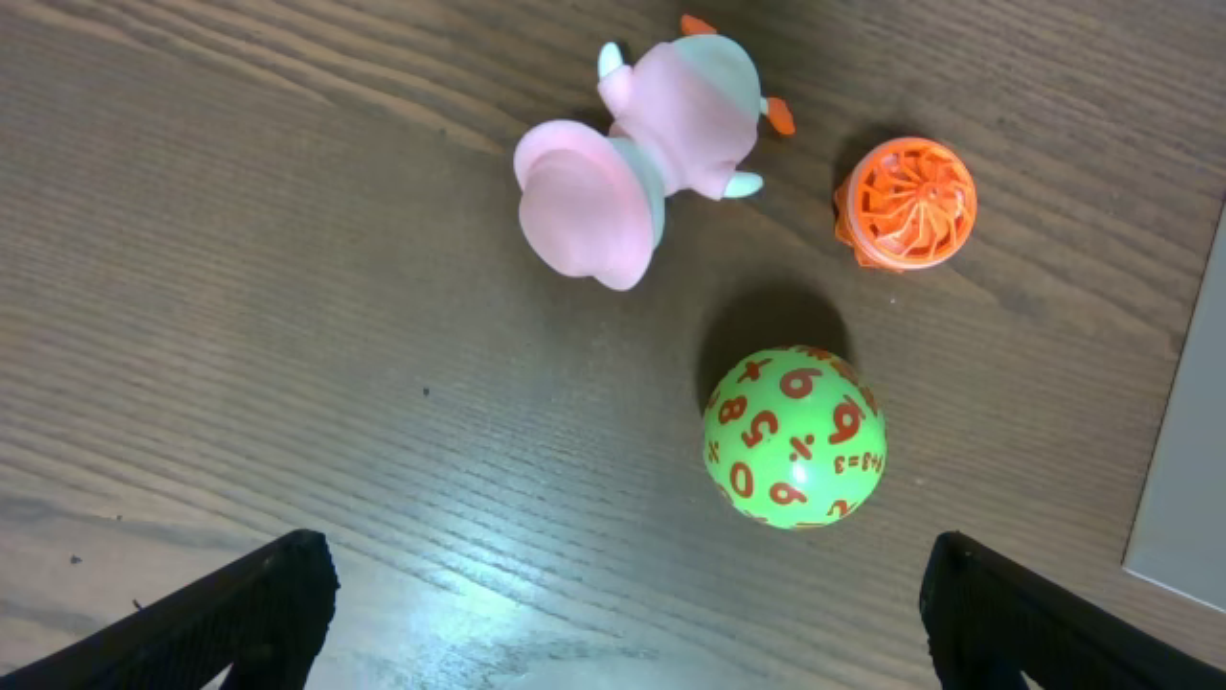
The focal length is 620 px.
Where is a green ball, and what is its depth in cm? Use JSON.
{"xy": [794, 418], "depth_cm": 20.2}
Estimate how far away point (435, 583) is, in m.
0.260
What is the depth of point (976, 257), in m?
0.271
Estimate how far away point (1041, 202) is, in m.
0.272
